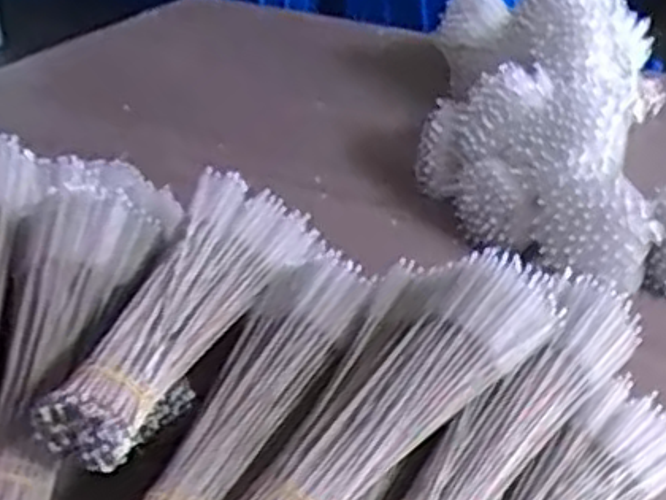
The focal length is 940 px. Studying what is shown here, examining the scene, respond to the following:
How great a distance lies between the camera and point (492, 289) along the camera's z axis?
0.553 meters

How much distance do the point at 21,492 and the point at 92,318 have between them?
111 millimetres

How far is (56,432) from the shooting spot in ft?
1.708

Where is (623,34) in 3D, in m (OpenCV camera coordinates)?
(0.366, -0.273, 1.157)

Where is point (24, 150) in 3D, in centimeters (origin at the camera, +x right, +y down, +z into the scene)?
(-22.0, -7.1, 71.0)

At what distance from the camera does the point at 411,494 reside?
0.525m

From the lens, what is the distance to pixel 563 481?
1.797 feet

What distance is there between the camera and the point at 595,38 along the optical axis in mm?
974

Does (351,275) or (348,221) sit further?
(348,221)

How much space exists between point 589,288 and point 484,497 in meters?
0.152

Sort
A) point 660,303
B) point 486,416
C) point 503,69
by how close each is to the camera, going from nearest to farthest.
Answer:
point 486,416, point 660,303, point 503,69

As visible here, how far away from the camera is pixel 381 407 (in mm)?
531

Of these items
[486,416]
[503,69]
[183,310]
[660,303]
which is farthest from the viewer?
[503,69]

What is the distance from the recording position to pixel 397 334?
57.6cm

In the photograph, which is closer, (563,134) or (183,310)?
(183,310)

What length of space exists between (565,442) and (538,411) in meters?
0.028

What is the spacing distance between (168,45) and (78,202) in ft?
2.480

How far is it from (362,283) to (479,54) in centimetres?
55.7

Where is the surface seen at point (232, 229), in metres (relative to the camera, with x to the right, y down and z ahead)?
(-0.068, -0.014, 0.657)

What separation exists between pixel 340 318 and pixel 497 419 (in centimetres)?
12.5

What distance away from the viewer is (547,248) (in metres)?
0.796

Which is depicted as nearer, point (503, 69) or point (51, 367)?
point (51, 367)

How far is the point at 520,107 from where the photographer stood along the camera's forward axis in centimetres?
86.1
